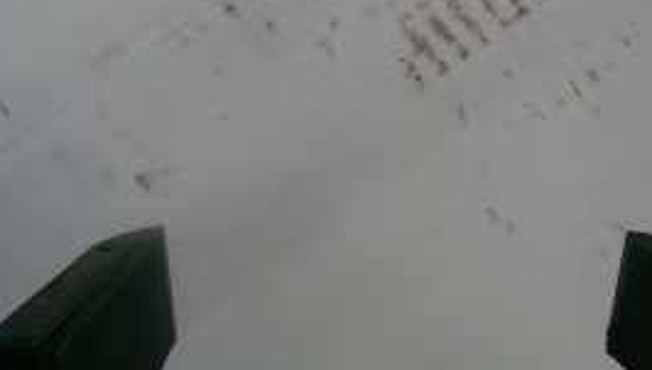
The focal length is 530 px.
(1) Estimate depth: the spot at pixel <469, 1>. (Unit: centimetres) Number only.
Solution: 22.9
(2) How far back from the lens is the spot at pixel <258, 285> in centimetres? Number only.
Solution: 21.4
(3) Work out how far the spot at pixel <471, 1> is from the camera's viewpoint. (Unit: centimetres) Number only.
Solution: 22.9
